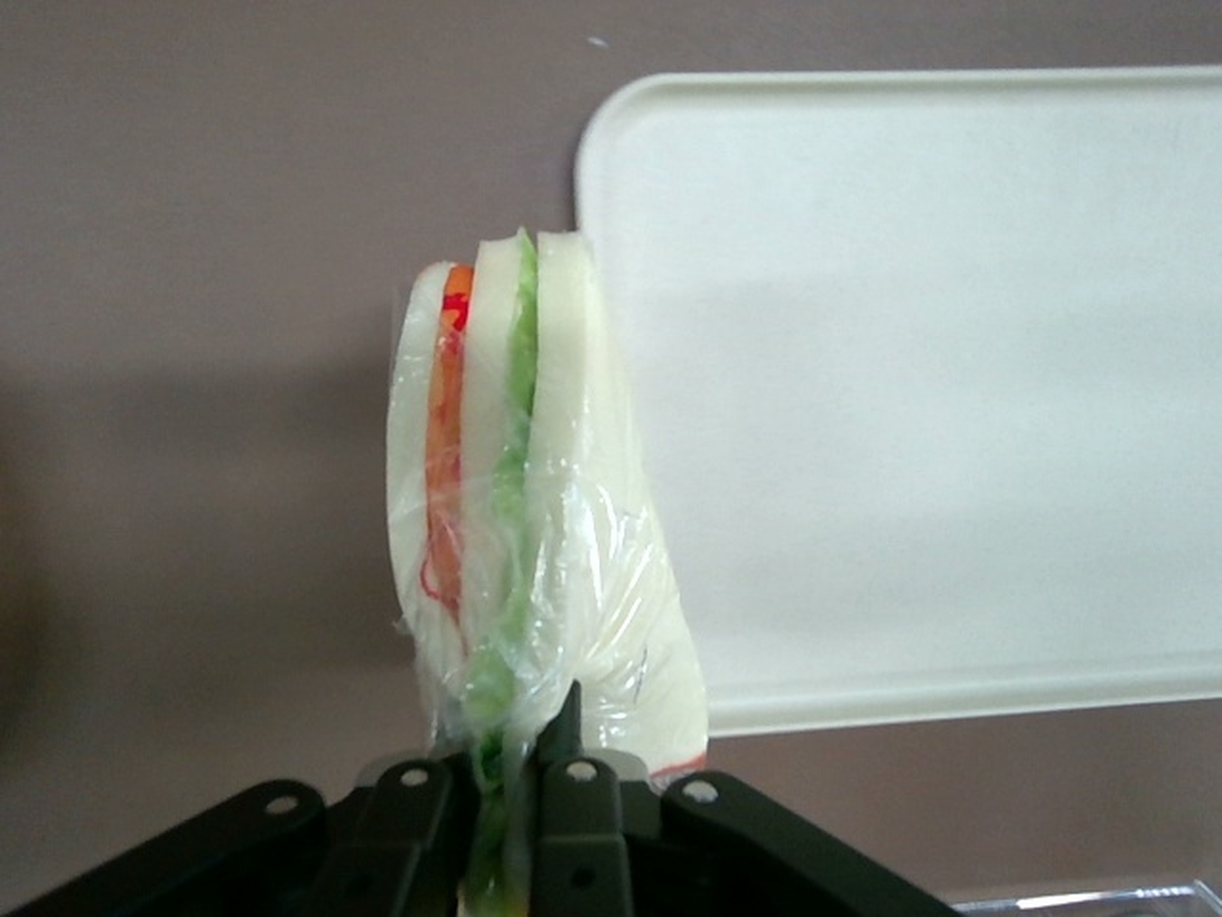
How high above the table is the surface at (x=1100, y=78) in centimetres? approx. 0.0cm
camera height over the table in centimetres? approx. 29.5cm
